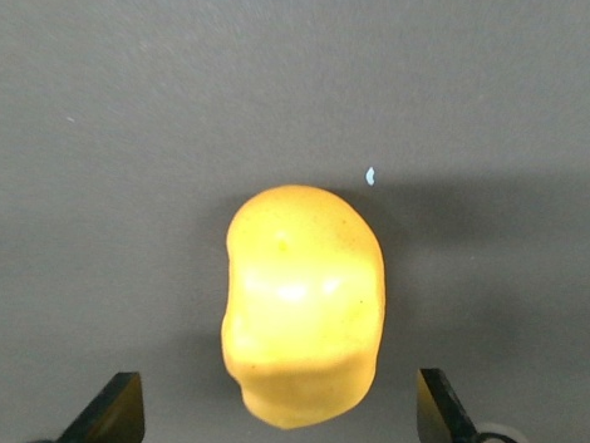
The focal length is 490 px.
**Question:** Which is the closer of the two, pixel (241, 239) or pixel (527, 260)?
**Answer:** pixel (241, 239)

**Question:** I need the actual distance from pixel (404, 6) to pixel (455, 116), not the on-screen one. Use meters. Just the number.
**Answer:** 0.048

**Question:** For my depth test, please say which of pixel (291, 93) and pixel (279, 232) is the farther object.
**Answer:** pixel (291, 93)

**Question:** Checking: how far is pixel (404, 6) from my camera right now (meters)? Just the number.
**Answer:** 0.191

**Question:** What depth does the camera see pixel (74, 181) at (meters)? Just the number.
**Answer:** 0.214

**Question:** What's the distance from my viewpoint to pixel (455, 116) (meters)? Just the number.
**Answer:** 0.199

